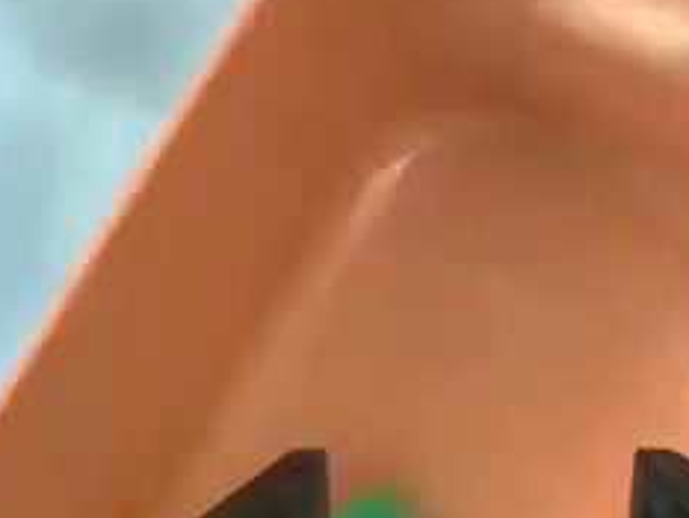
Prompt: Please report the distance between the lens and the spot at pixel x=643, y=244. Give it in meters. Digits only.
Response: 0.240

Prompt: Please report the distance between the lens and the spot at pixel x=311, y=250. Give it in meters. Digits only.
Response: 0.259

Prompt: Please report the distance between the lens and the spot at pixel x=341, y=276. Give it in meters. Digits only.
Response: 0.256

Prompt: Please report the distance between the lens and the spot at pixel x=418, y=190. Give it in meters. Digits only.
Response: 0.258

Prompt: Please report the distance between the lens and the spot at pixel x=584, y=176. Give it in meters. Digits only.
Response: 0.249

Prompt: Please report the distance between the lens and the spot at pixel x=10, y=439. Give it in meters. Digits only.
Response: 0.195

